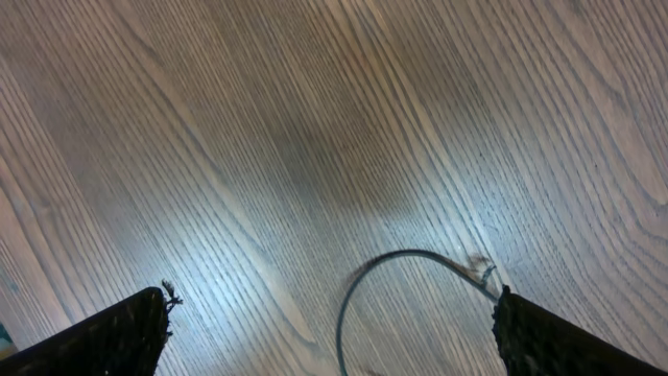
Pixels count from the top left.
Length of the straight line joining pixel column 263, row 309 and pixel column 211, row 103 in centimeters? Round it. 17 cm
Along the viewing direction, how far away is pixel column 211, row 103 in centimeters? Round it. 27 cm
What's the depth to pixel column 621, row 256 in centimeters? Round it. 25 cm
